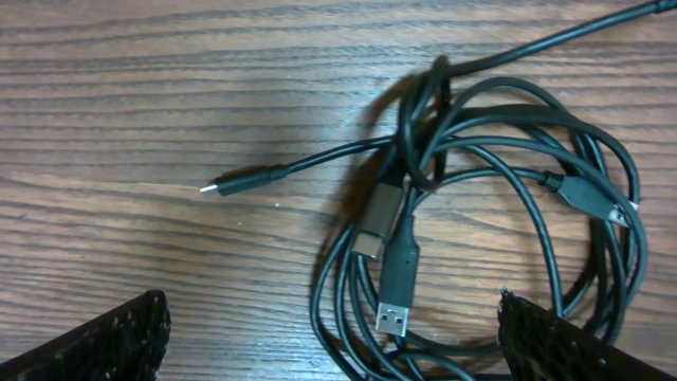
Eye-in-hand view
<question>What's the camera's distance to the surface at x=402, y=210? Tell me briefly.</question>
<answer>The surface at x=402, y=210 appears at a camera distance of 14.1 centimeters.</answer>
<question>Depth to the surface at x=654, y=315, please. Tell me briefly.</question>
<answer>The surface at x=654, y=315 lies at roughly 18.9 centimeters from the camera.</answer>
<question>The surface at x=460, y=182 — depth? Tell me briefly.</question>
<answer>From the viewpoint of this photo, the surface at x=460, y=182 is 17.0 centimeters away.</answer>
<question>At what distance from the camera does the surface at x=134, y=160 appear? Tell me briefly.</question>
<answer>The range from the camera to the surface at x=134, y=160 is 15.3 centimeters.</answer>
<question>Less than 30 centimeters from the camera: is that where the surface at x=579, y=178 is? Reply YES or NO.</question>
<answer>YES</answer>
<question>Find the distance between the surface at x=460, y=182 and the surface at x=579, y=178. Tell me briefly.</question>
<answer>The real-world distance between the surface at x=460, y=182 and the surface at x=579, y=178 is approximately 5.5 centimeters.</answer>
